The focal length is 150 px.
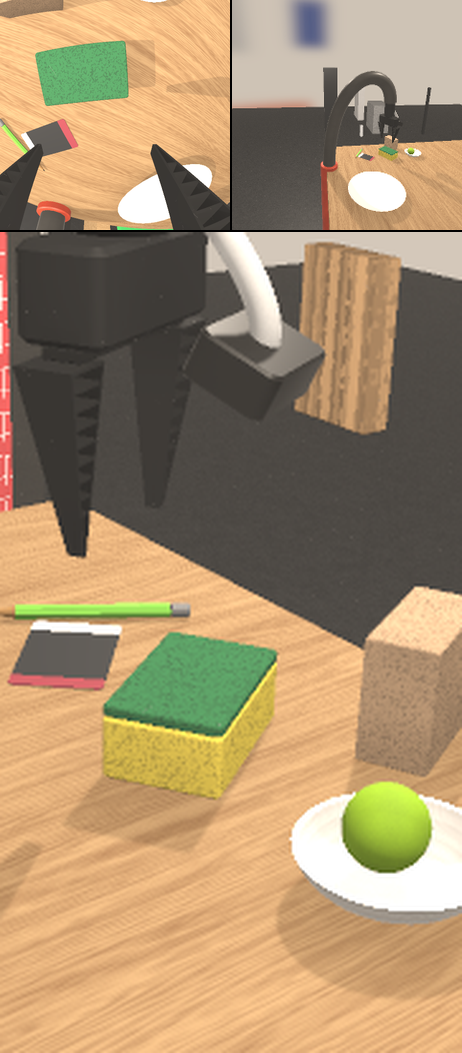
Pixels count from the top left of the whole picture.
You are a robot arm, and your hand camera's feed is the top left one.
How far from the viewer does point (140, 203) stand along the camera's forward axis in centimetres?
32.1

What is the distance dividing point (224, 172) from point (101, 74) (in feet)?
1.38

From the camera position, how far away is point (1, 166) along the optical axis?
0.794ft

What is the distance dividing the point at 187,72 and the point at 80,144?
0.658 ft

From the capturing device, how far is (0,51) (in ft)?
0.51

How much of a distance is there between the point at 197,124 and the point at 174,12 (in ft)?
0.61

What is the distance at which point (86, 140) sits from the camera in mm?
231

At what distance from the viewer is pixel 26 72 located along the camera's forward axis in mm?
176

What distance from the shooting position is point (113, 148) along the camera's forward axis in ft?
0.80

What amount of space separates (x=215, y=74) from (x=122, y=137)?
0.19 m

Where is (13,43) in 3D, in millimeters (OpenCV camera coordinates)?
(-135, -99, 155)

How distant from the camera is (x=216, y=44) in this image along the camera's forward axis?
0.19 metres

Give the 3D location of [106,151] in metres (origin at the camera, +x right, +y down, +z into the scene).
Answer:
(-0.014, 0.061, 0.245)

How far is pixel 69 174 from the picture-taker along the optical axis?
26.1 centimetres

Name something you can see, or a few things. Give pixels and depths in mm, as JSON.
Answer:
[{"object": "box", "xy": [19, 1], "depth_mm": 92}, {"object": "pencil", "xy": [14, 138], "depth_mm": 209}, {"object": "sponge", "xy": [83, 73], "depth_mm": 149}, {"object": "card", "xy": [51, 137], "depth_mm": 222}, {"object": "plate", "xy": [152, 197], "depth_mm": 317}]
